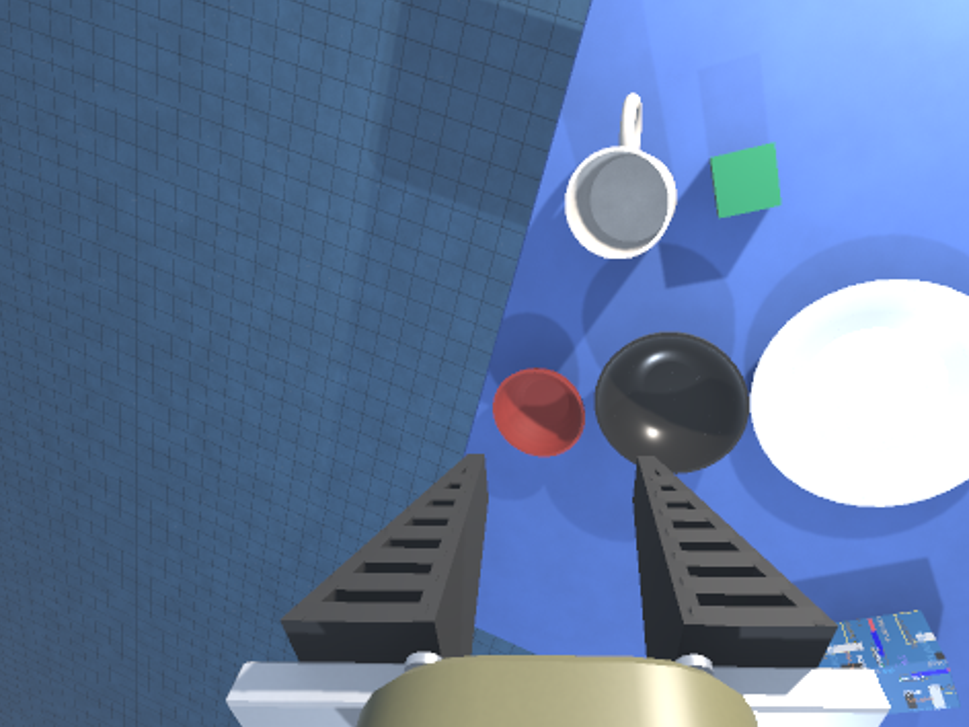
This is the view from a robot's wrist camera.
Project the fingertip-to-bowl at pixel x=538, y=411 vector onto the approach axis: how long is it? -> 33.6 centimetres
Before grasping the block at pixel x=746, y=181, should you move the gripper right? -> yes
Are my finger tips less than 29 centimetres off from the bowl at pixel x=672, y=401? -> no
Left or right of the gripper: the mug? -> right
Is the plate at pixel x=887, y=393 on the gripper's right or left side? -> right
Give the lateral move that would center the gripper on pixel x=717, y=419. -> 13.7 centimetres right
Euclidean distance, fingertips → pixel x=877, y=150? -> 41.3 centimetres
